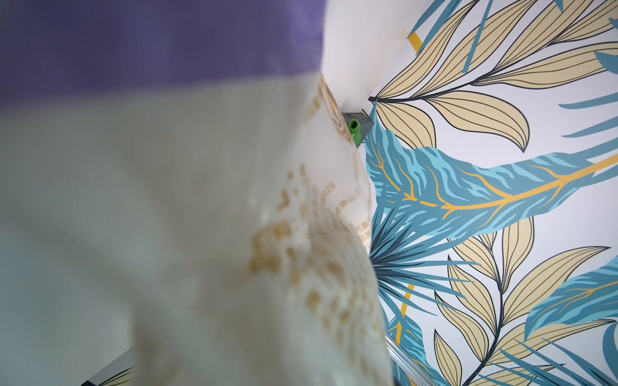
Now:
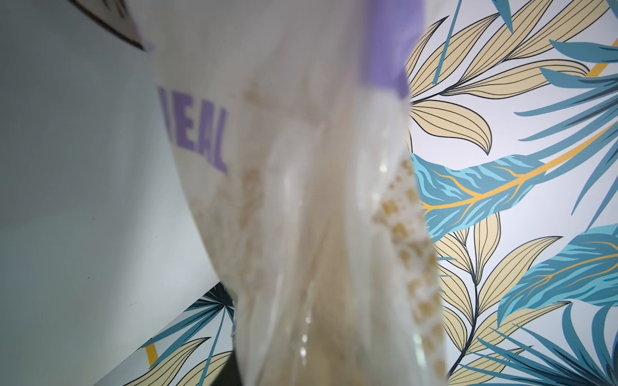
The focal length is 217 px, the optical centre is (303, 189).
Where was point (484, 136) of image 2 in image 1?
[520, 131]
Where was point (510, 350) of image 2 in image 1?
[538, 366]
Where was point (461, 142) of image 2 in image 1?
[493, 138]
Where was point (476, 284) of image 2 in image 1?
[502, 292]
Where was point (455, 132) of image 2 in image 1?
[486, 126]
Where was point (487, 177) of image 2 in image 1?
[521, 176]
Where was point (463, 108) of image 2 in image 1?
[497, 99]
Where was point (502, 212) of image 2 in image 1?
[537, 217]
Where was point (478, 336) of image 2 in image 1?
[501, 347]
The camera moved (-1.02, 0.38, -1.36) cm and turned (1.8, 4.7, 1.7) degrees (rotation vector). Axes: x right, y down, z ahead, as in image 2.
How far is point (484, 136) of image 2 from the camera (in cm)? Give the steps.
Same point in image 1: (520, 131)
Lens distortion: small
Without the rotation = (520, 131) rotated by (-1.8, -4.7, -1.7) degrees = (484, 137)
Parallax in y = 137 - 136 = 1 px, too small to triangulate
Estimated depth: about 51.8 cm
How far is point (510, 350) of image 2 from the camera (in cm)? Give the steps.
Same point in image 1: (538, 366)
Lens distortion: small, but non-square pixels can throw off triangulation
Estimated depth: about 60.9 cm
